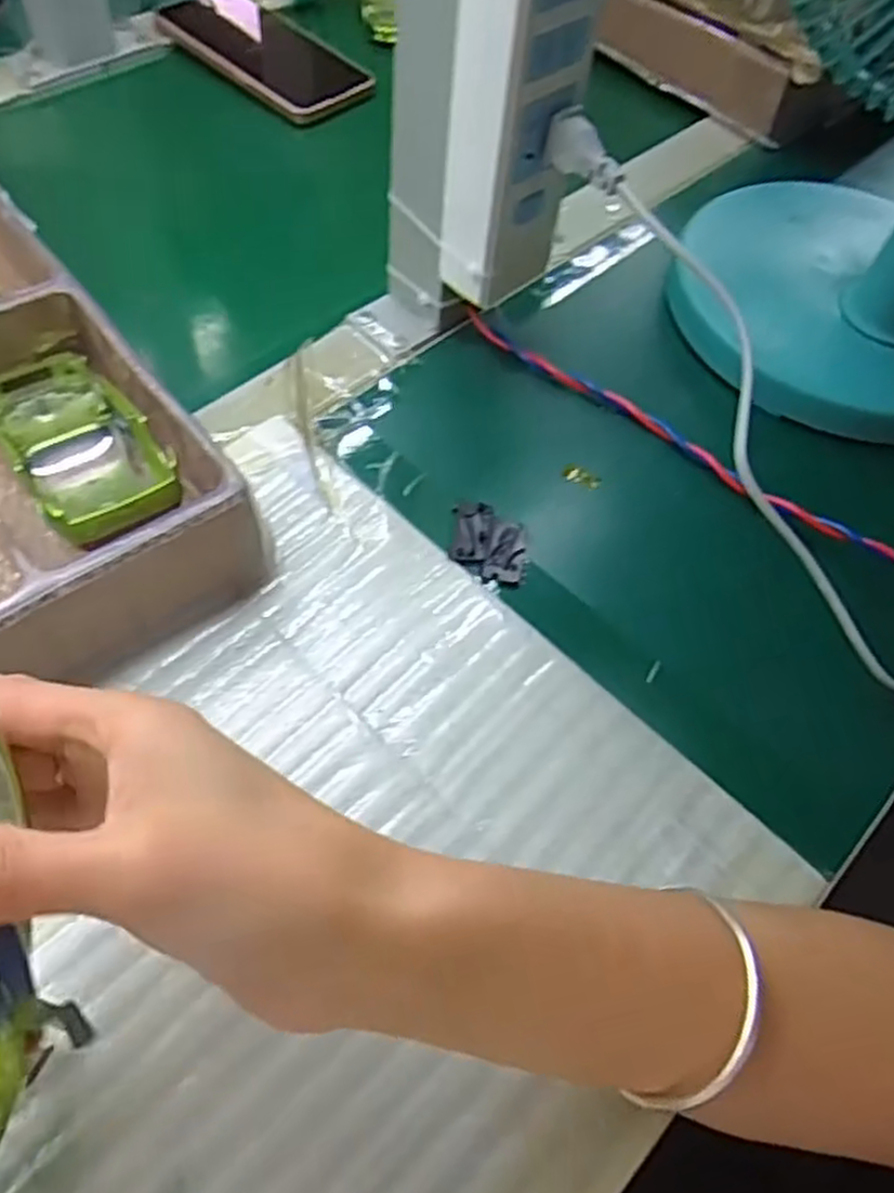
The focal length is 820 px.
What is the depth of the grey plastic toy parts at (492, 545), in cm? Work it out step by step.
Endpoints: (484, 503), (484, 583)
Real size ≈ 3.6 cm
Apparent size = 583 - 503 = 80 px
Distance from the camera = focal length · real size / apparent size = 820 · 3.6 / 80 = 36.9 cm
